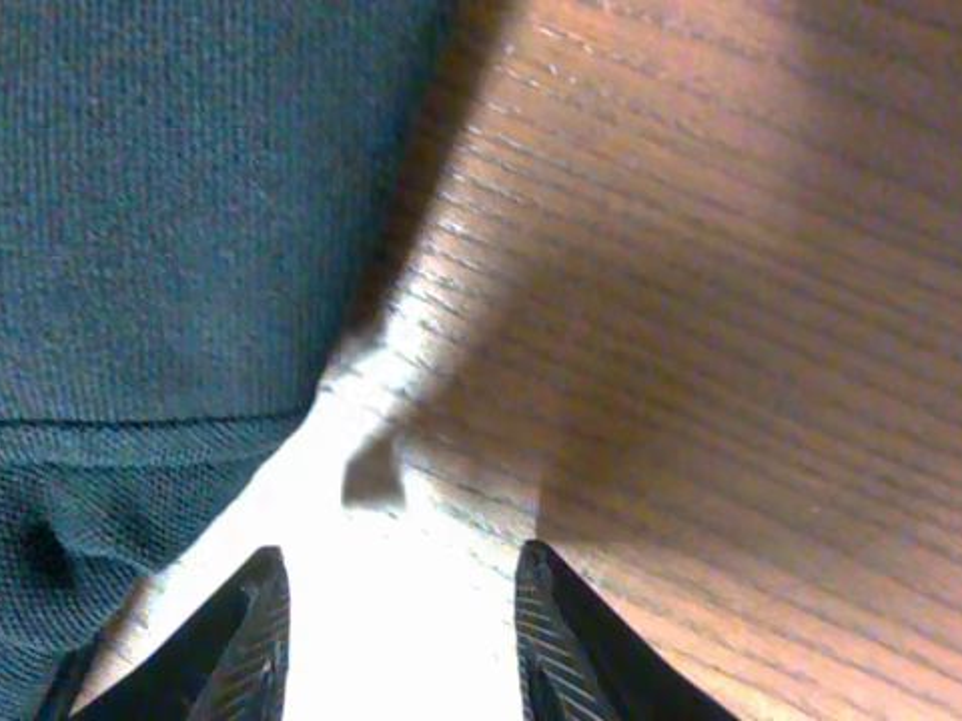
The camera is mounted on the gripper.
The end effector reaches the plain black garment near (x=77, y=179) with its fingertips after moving 4.0 centimetres to the left, 5.8 centimetres up and 1.0 centimetres forward.
